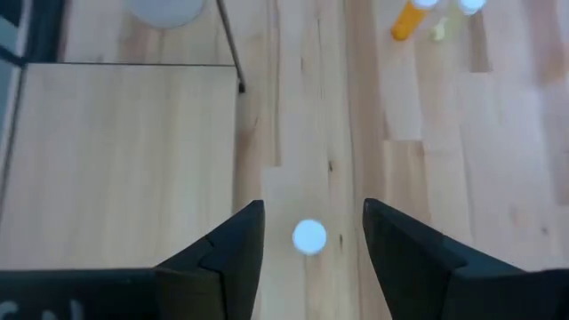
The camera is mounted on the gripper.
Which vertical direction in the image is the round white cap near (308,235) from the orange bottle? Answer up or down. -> Down.
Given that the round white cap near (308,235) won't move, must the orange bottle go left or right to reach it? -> Left.
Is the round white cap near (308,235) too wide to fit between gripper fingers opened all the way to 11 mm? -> Yes.
